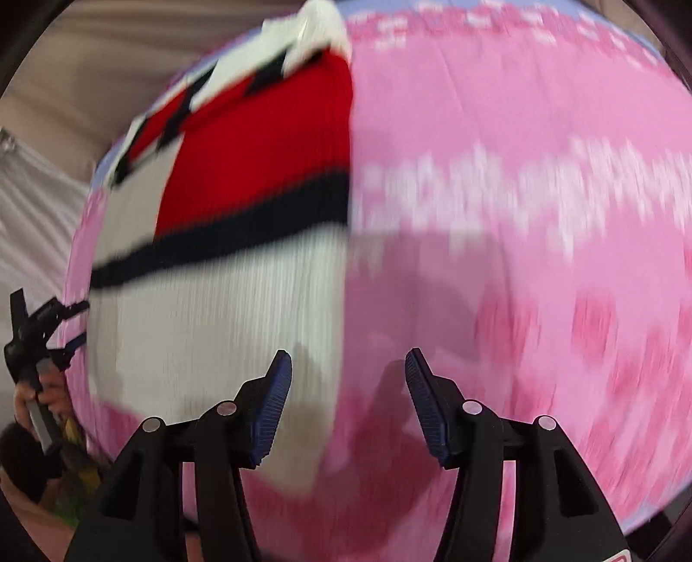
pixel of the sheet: <519, 260>
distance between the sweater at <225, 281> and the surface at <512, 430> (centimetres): 18.2
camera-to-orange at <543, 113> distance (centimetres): Not found
